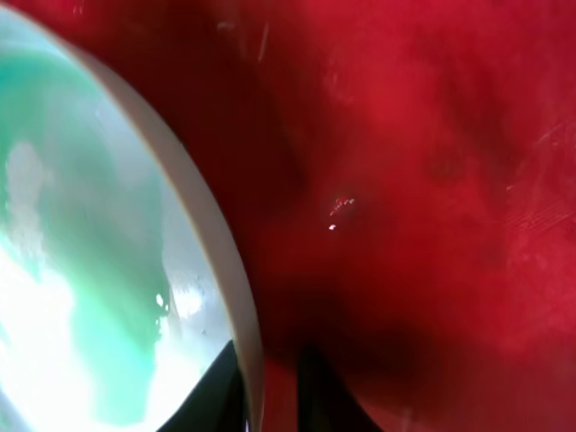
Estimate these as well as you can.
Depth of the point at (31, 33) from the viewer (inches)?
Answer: 4 in.
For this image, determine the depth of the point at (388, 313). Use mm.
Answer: 85 mm.
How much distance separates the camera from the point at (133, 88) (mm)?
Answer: 99 mm.
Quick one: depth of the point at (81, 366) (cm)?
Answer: 14 cm.
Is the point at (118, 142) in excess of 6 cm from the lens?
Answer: Yes.
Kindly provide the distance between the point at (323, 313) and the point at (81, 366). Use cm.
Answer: 10 cm.
